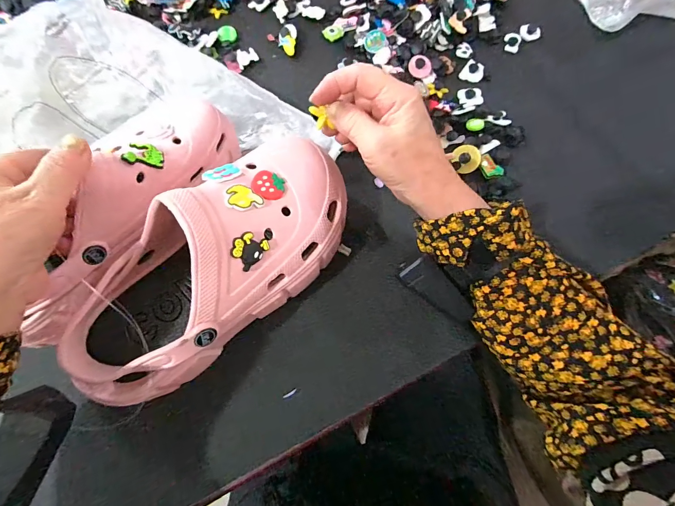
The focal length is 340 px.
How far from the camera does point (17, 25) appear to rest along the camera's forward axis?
35.5cm

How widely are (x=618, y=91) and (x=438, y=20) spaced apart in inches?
13.09

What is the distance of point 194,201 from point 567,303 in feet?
0.918

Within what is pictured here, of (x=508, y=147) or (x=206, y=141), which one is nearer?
(x=206, y=141)

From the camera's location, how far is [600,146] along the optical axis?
585 millimetres

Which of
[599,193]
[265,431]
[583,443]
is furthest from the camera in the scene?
[599,193]

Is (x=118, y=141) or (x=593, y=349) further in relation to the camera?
(x=118, y=141)

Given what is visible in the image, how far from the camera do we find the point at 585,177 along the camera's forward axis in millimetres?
629

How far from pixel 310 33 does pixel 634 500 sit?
53.2 cm

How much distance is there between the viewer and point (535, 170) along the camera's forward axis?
675 millimetres

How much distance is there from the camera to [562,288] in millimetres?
263

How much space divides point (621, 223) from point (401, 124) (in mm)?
581

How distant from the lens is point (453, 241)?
25.8cm

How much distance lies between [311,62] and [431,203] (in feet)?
0.916

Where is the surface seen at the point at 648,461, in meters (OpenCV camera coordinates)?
(0.189, 0.127, 0.210)

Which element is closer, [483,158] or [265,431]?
[265,431]

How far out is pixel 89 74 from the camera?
371 millimetres

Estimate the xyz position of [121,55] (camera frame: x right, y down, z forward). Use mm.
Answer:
(-241, -220, 385)

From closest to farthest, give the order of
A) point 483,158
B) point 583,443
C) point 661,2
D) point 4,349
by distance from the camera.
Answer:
point 4,349, point 583,443, point 483,158, point 661,2

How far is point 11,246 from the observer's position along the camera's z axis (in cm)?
18.6

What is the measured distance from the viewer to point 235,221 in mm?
247

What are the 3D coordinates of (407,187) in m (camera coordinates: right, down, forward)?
(0.052, -0.049, 0.255)

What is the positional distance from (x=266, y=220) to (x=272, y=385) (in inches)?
6.02
